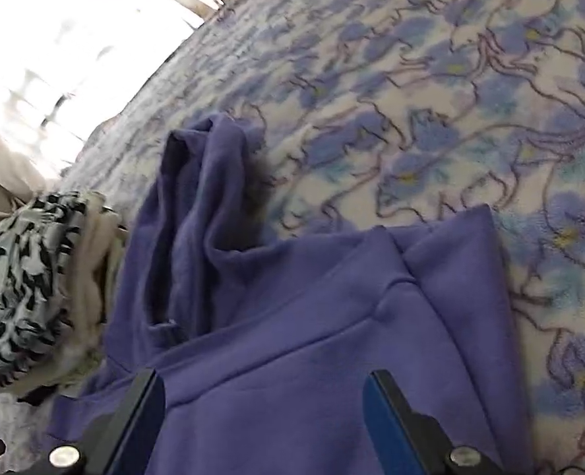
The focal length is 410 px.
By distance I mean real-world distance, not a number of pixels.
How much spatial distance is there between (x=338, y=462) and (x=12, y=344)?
44.1cm

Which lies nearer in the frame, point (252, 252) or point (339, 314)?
point (339, 314)

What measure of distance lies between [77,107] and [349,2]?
1.091m

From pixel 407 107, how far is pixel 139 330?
330 mm

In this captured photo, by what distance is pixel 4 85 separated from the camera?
3.474 ft

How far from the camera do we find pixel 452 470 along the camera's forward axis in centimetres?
6.8

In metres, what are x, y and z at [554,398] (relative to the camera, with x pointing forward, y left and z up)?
(0.158, -0.132, -0.076)

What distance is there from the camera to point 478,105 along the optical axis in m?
0.281

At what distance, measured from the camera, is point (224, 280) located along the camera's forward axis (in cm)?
34.4

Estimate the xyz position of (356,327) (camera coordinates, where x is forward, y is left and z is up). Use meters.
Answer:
(0.238, -0.039, -0.054)

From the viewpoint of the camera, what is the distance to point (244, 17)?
2.587ft

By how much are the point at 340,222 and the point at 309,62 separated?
264 mm

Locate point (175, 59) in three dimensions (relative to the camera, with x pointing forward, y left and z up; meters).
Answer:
(1.001, 0.310, 0.496)

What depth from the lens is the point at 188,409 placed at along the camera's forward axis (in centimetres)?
26.8

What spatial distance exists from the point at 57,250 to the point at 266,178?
0.973 feet

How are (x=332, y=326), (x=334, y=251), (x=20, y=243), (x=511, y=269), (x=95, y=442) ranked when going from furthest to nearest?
(x=20, y=243), (x=334, y=251), (x=332, y=326), (x=511, y=269), (x=95, y=442)

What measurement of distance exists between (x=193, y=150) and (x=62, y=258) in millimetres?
224

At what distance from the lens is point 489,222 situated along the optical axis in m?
0.215

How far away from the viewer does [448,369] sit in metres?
0.184

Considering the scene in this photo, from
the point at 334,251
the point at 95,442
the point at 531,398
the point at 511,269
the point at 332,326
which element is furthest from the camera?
the point at 334,251

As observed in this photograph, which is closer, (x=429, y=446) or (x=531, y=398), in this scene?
(x=429, y=446)

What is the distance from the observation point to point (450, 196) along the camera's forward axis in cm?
26.4
